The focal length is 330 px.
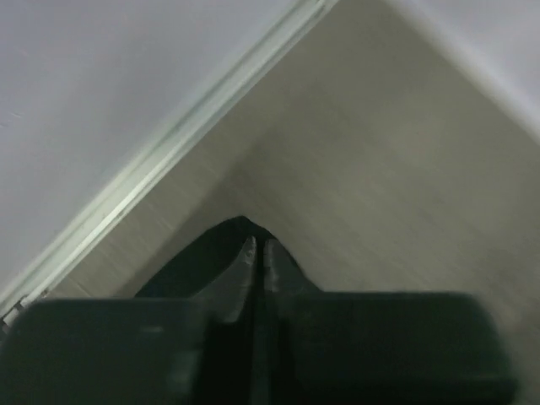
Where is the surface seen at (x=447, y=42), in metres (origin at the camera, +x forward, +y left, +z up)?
(0.429, -0.231, 0.212)

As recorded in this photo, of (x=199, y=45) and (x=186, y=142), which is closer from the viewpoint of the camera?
(x=199, y=45)

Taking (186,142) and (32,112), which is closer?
(32,112)

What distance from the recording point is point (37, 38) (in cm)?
24.4

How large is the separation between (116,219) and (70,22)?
0.754ft

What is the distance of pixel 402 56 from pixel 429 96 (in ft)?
0.206

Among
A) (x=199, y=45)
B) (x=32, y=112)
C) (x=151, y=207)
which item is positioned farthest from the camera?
(x=151, y=207)

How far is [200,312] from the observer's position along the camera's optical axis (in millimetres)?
39

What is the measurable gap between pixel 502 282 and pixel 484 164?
5.96 inches

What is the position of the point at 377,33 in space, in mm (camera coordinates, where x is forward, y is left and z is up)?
(426, -139, 222)

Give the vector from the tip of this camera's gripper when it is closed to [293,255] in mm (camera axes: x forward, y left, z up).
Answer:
(264, -31, -45)

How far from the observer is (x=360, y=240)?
0.416 m

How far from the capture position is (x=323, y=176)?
0.418m

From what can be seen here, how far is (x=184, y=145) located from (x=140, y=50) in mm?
126

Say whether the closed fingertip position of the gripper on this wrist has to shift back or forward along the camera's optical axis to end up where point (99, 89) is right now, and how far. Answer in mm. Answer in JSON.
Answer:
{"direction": "forward", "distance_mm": 165}

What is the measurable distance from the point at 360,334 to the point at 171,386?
1.8 cm

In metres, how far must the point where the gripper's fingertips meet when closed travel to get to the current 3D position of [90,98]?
0.264

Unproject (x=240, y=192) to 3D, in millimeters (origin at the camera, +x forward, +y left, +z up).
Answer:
(415, 38, 14)

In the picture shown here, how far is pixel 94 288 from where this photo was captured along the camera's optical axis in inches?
16.03

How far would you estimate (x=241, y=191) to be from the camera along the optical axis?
0.415 meters

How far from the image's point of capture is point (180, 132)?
1.378ft

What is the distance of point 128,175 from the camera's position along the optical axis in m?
0.420

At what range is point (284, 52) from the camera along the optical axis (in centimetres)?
42.4

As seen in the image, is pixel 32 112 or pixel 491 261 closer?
pixel 32 112

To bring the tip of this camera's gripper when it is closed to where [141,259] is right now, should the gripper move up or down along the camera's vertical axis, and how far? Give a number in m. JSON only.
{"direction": "down", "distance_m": 0.050}

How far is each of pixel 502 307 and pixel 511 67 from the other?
0.307 metres

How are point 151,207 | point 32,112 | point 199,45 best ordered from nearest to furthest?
point 32,112 < point 199,45 < point 151,207
